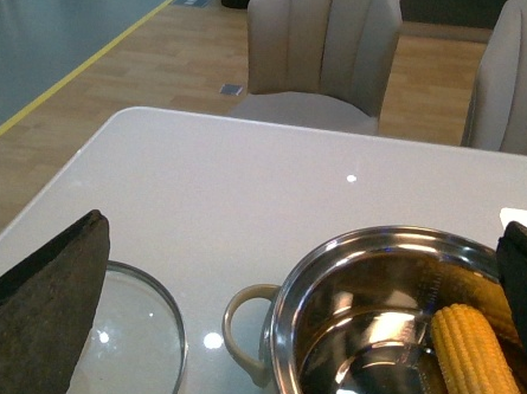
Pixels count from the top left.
Do the fingers need to come up or go down in the wrist cam's view to aim at the corn located at [479, 379]? Answer: down
Should the end effector go left or right so it's aligned with the corn located at [479, 379]? Answer: right
how far do I still have to push forward to be even with the corn located at [479, 379]
Write numbers in words. Answer: fourteen centimetres
